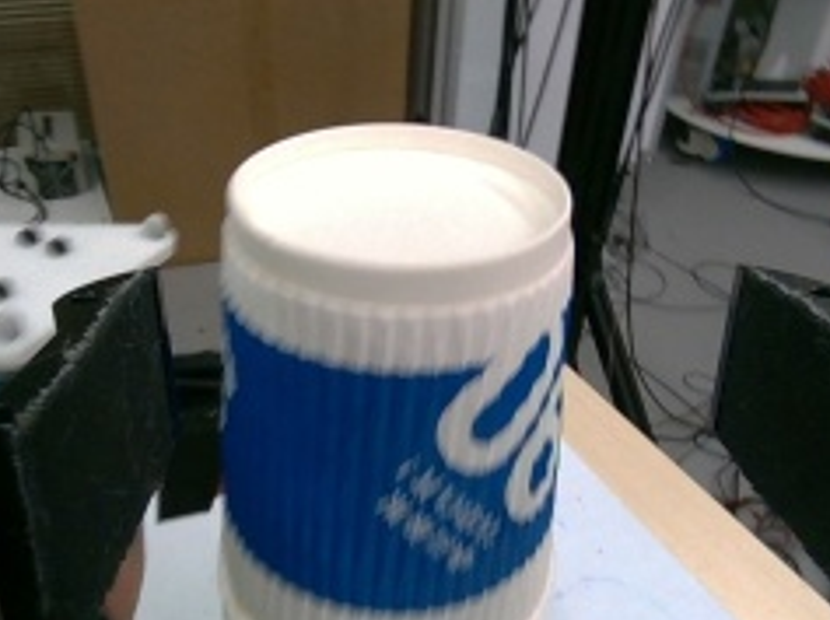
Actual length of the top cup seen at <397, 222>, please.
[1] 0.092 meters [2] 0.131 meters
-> 1
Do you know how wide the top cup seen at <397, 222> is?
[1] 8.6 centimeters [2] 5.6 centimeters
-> 2
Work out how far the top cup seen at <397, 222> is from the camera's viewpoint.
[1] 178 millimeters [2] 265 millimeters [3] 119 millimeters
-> 3
